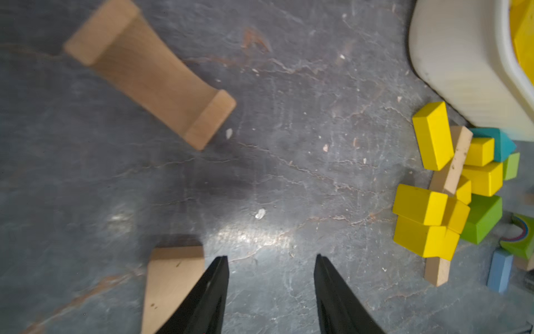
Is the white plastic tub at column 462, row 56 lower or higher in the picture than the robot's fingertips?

Higher

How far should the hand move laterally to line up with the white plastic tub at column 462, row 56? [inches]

Right by 5.6 in

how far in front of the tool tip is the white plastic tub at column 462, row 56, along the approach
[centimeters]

Approximately 9.2 cm

